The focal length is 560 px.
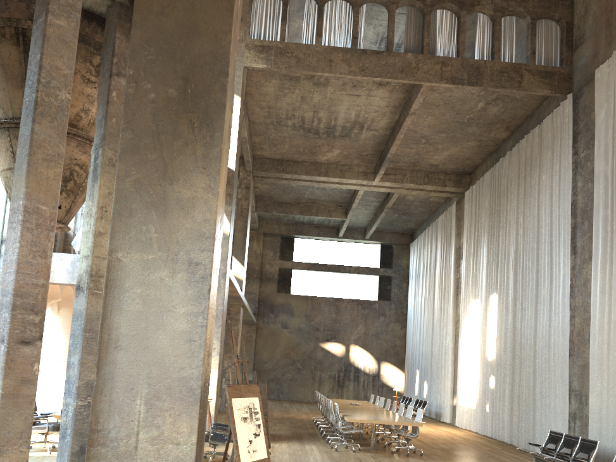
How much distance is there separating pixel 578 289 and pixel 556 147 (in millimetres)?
3771

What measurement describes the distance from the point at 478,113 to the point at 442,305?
8614 mm

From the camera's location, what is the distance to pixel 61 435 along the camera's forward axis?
6481 millimetres

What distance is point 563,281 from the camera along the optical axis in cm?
1296

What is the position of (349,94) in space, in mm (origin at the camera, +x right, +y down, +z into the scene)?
(1155, -3724, 16097)

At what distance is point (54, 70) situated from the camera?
5.50 meters

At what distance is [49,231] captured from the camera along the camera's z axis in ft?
17.1

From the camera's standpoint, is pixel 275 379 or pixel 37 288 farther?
pixel 275 379

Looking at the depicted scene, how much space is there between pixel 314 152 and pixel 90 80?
12.6m

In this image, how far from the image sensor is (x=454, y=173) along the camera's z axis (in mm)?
21284

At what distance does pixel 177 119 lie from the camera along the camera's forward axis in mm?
6176

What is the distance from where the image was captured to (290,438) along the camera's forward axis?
13.1 metres

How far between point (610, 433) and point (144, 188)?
9.75 metres

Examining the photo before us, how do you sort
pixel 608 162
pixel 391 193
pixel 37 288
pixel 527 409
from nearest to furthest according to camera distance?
1. pixel 37 288
2. pixel 608 162
3. pixel 527 409
4. pixel 391 193

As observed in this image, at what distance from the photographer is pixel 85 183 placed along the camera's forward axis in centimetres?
868

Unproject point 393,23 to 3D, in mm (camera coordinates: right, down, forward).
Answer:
(2073, -4970, 14368)

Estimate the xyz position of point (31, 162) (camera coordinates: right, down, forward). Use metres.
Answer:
(-2.52, -0.61, 5.21)

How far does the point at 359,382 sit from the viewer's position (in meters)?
28.5

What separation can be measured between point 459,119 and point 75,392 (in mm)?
13897

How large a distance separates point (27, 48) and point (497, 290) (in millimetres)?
13832

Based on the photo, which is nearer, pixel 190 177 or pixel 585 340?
pixel 190 177

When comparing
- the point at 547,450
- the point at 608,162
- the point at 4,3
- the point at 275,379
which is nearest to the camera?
the point at 4,3
